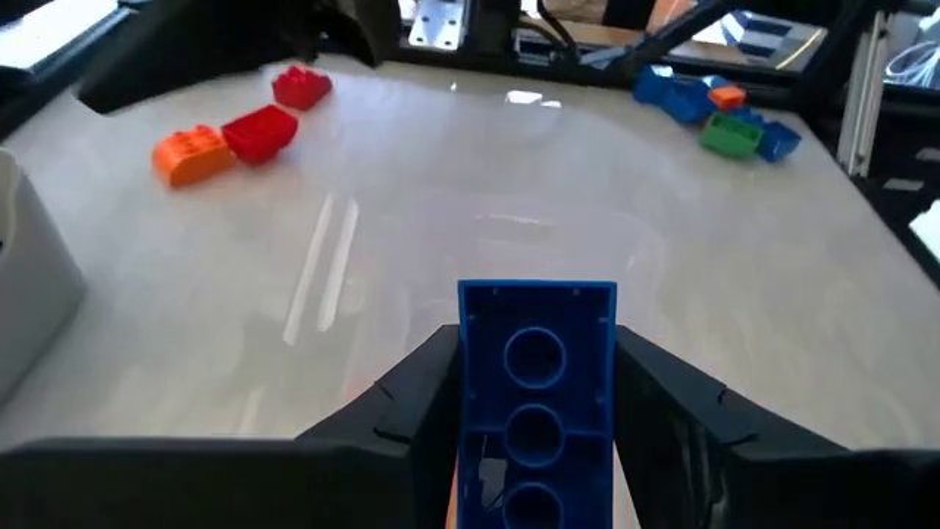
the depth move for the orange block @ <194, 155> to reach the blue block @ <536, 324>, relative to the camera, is closer
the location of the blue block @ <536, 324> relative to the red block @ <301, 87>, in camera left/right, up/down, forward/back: 6.5 in to the right, 6.7 in down and 12.6 in back
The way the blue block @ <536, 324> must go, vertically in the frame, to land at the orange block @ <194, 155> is up.
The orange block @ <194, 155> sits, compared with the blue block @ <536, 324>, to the left in the photo.
